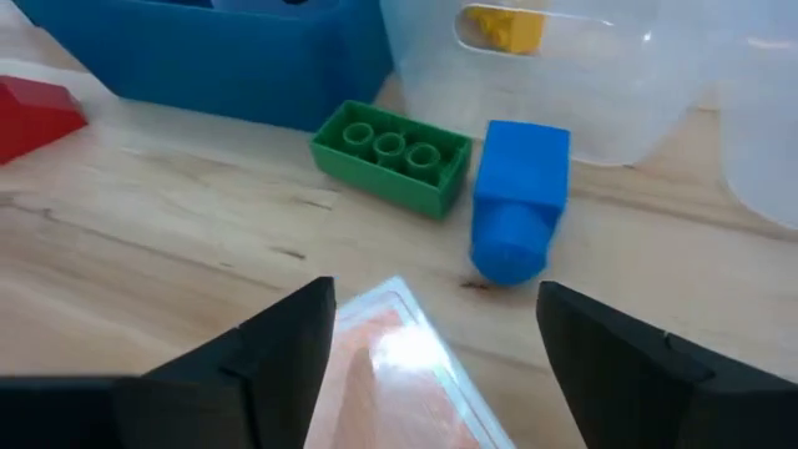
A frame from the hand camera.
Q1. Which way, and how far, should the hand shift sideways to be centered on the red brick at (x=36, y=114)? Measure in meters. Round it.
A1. Left 0.21m

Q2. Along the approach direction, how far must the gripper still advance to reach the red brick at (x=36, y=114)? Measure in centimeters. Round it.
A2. Roughly 13cm

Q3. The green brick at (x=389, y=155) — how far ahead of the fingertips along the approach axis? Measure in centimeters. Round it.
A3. Roughly 7cm

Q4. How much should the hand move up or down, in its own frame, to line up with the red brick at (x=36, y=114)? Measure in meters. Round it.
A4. Up 0.04m

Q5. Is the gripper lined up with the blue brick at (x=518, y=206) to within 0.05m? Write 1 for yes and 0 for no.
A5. 1

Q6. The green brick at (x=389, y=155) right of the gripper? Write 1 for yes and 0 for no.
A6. 0

